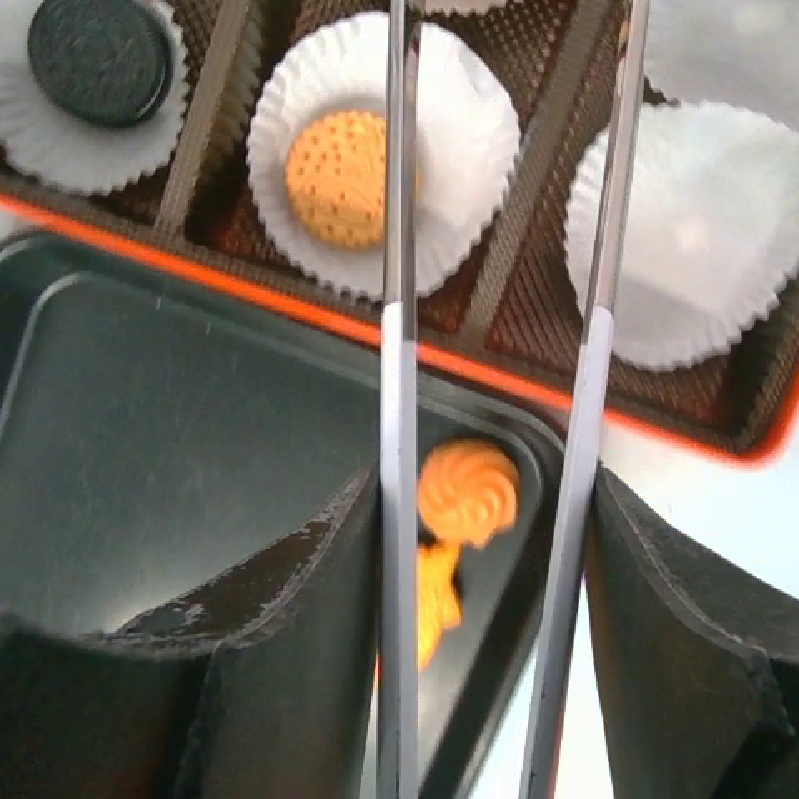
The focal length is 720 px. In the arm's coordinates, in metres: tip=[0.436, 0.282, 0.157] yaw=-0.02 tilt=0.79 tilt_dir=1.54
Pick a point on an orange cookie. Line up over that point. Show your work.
Orange cookie: at (470, 470)
Where the gripper would land: (485, 411)
Gap right in the image: about -0.006 m
Gap up in the image: about -0.022 m
Image right, in the arm's axes = (cos(yaw), sin(yaw)) = (cos(-0.02), sin(-0.02)) = (1.000, -0.020)
Image up, in the arm's axes = (-sin(yaw), cos(yaw)) = (0.020, 1.000)
Move = gap right * image right + gap up * image up = -0.006 * (1.000, -0.020) + (-0.022) * (0.020, 1.000) = (-0.006, -0.022) m
Target = tip + move = (0.436, 0.282) + (-0.006, -0.022) = (0.430, 0.260) m
Length of the move = sqrt((-0.006)^2 + (-0.022)^2) = 0.023 m
Lined up before moving (within 0.02 m)? 0.023 >= 0.02, so no
